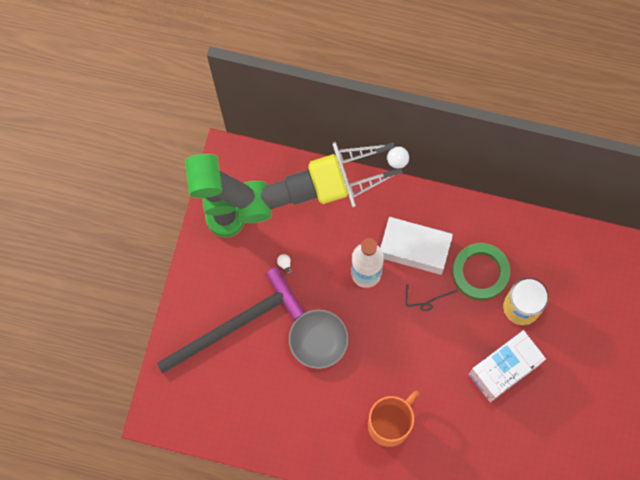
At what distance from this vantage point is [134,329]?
10.683ft

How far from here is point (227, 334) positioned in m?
2.559

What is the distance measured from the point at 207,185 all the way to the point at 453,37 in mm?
1343

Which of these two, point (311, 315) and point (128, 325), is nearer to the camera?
point (311, 315)

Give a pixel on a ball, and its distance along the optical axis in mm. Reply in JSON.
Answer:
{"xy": [398, 157], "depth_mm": 2372}

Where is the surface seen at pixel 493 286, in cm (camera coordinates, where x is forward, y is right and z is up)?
(256.8, 34.5, -9.2)

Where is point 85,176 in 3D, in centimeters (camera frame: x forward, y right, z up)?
(335.5, -60.9, 16.5)

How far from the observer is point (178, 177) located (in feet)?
10.995

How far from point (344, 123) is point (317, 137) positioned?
148 millimetres

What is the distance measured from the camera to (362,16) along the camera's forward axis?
3.453 metres

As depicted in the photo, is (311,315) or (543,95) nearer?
(311,315)

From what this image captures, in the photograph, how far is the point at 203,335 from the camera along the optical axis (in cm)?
255.6

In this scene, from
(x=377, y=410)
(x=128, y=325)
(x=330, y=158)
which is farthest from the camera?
(x=128, y=325)

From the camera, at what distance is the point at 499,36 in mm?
3434

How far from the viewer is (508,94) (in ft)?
11.136

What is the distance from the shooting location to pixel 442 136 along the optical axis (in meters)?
2.626

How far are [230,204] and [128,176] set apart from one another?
0.985 metres

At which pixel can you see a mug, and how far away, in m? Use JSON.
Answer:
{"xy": [391, 420], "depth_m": 2.526}

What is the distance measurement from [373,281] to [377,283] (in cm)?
4.8
